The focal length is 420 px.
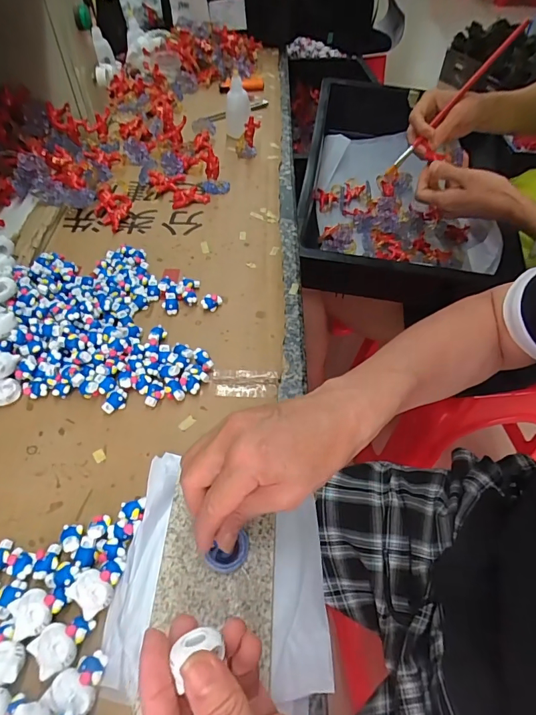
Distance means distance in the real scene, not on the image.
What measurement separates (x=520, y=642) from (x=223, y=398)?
0.913 feet

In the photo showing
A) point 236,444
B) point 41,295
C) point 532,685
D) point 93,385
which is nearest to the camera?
point 236,444

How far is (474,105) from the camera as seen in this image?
0.566 meters

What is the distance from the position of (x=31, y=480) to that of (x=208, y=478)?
0.165 m

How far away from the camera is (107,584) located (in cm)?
27.0

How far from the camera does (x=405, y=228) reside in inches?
25.94

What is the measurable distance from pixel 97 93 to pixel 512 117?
61.4 centimetres

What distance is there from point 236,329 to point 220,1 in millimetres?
791

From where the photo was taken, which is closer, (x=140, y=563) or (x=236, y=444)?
(x=236, y=444)

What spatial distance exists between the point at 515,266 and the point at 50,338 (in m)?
0.581

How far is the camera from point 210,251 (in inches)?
19.52

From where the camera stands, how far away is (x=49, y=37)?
1.726ft

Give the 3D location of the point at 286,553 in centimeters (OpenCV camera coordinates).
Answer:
(1.3, 13.4, 28.7)

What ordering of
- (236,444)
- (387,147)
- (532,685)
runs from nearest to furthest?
(236,444) → (532,685) → (387,147)

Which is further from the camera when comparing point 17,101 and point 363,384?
point 17,101

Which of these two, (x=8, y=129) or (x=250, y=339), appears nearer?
(x=250, y=339)

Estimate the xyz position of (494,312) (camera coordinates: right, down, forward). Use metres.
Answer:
(0.191, -0.038, 0.355)

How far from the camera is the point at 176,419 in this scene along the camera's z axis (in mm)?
361

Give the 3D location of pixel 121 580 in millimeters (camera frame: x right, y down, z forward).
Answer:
(-96, 146, 277)

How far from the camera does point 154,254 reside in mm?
486

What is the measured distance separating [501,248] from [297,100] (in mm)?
770

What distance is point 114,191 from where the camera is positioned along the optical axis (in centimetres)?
54.4

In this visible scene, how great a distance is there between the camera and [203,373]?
37.8cm
